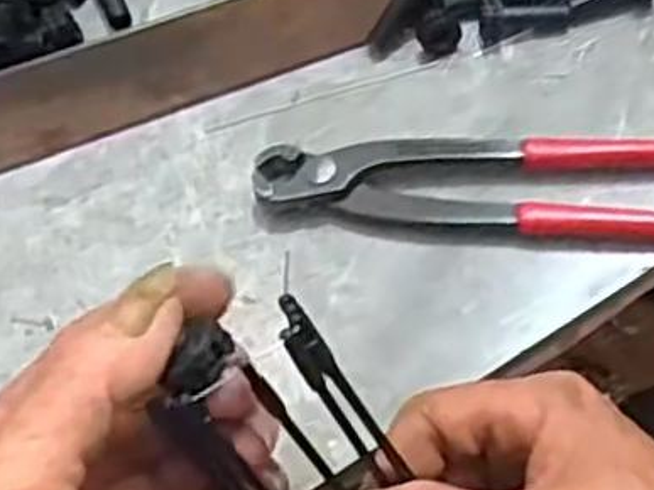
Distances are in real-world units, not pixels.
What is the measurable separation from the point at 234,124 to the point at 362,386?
0.129 m

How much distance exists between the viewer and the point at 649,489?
26.0 cm

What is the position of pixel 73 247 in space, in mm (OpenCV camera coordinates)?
(-93, 0, 415)

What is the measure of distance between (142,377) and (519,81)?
0.757 ft

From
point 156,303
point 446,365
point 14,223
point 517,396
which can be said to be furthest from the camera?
point 14,223

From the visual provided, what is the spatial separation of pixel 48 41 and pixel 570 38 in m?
0.218

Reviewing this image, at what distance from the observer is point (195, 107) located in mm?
437

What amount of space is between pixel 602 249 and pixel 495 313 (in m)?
0.047

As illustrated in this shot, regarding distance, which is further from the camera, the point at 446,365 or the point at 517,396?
the point at 446,365

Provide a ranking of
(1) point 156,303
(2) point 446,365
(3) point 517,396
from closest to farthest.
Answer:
(1) point 156,303
(3) point 517,396
(2) point 446,365

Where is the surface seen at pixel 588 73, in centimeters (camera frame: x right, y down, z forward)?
(10.9, -7.2, 40.7)

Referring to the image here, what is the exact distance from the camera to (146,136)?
0.434 meters

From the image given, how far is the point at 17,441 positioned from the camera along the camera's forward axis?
0.228 meters

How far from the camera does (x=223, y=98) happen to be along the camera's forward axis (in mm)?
436

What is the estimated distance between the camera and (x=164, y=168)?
42.5cm

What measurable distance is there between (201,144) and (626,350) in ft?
2.832

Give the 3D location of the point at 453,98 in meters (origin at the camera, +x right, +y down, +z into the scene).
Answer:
(0.053, -0.061, 0.417)

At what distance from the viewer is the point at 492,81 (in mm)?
416

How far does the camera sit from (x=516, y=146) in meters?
0.385

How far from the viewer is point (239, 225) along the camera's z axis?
40.6 cm

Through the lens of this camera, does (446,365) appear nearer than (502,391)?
No

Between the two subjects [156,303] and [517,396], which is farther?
[517,396]

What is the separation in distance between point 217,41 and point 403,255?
12.3 centimetres
